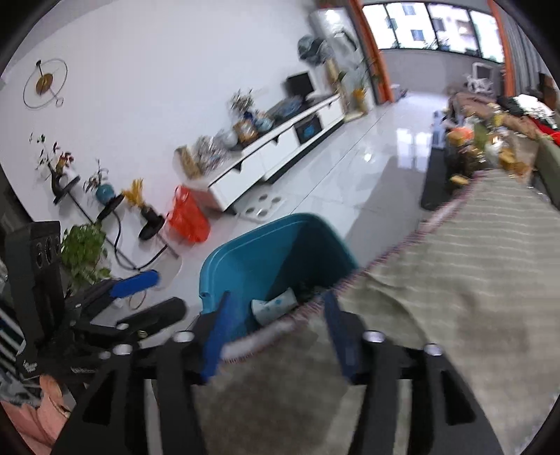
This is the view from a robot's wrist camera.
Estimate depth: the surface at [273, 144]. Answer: 1.652 m.
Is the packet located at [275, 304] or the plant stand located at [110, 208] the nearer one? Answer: The packet.
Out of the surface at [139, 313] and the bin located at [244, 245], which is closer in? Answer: The surface at [139, 313].
